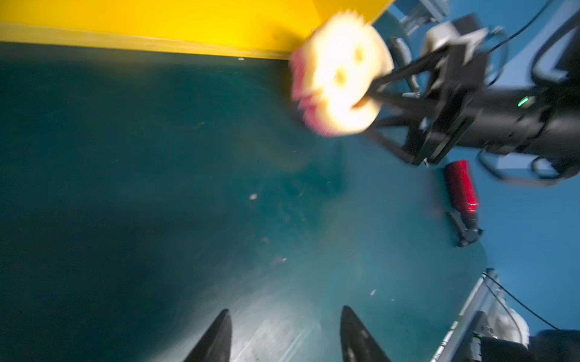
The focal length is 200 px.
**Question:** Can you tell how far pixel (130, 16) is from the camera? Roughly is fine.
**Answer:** 6in

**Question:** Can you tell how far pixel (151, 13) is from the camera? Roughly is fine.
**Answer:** 6in

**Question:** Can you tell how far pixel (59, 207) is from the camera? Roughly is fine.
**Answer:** 5in

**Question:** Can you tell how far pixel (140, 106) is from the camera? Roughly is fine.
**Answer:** 6in

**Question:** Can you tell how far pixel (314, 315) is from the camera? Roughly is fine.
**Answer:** 8in

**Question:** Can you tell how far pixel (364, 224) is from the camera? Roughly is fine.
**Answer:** 11in

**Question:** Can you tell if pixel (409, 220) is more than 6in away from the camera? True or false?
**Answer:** True

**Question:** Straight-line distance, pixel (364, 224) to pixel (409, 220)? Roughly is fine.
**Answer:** 5in

